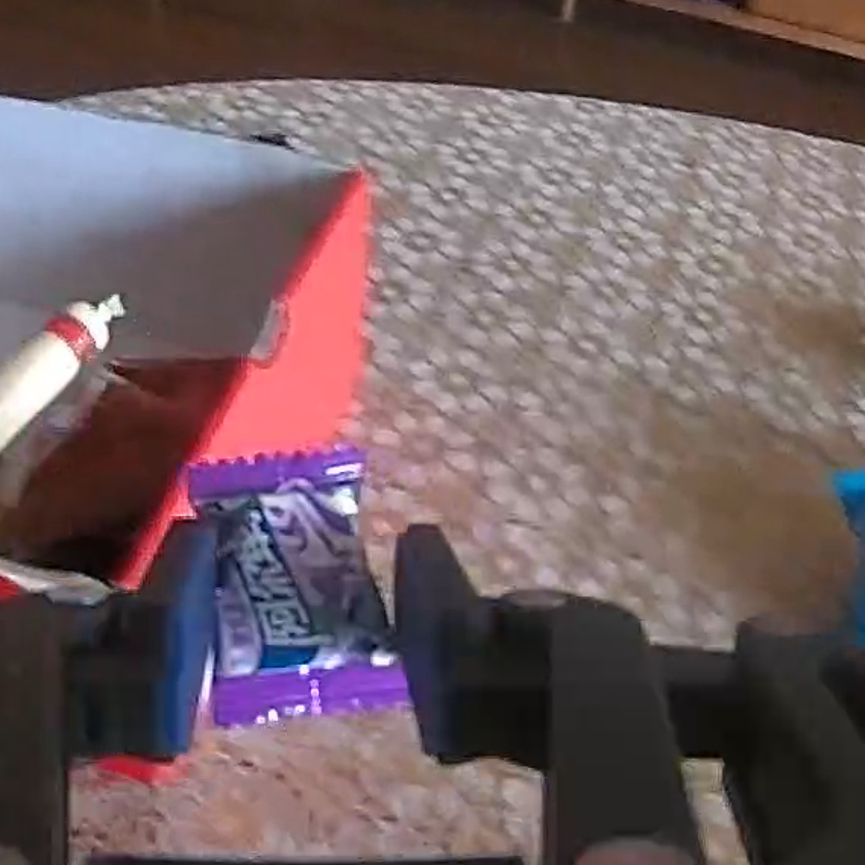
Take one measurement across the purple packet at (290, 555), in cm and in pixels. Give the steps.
Real size ≈ 3.4 cm
Edge pixels: (277, 454), (311, 714)
Size in the image = √((311 − 277)² + (714 − 454)²) = 262 px
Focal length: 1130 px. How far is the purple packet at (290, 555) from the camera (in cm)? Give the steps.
Depth = focal length × real size ÷ size in the image = 1130 × 3.4 ÷ 262 = 14.7 cm
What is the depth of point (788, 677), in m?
0.08
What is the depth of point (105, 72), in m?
1.80
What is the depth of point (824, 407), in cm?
47.6
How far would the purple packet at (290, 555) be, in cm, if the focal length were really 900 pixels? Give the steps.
Depth = focal length × real size ÷ size in the image = 900 × 3.4 ÷ 262 = 11.7 cm
